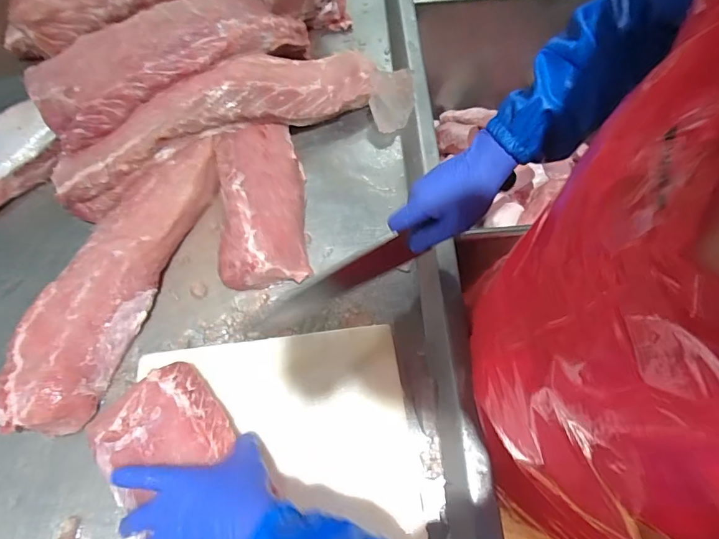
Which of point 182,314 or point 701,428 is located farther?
point 182,314

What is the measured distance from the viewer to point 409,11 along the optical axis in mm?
794

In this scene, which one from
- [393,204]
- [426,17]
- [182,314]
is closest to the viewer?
[182,314]

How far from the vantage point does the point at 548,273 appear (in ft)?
1.002

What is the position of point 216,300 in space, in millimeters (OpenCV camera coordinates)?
(-189, 39, 576)

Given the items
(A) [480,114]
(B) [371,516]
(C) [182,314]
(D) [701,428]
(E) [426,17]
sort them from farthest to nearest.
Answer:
(A) [480,114], (E) [426,17], (C) [182,314], (B) [371,516], (D) [701,428]

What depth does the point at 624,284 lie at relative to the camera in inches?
8.84

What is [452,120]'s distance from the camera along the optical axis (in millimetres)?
1301

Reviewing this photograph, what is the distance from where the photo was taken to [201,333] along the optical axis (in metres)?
0.559

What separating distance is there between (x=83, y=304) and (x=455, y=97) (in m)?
1.177

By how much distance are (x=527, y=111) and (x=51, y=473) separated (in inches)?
24.81

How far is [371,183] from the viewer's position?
2.175ft

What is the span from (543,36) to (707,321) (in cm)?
135.0

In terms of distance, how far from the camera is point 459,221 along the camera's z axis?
469 mm

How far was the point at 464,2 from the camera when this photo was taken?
106.5 cm

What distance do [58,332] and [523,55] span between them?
1.349 meters

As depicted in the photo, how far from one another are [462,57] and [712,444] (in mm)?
1250

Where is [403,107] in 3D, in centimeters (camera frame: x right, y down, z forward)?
(6.8, -25.5, 68.9)

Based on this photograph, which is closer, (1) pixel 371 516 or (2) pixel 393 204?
(1) pixel 371 516

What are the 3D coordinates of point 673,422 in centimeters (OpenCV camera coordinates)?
(13.3, 6.5, 19.7)

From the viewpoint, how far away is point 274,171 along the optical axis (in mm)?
603

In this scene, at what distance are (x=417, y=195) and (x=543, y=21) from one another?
3.473 ft
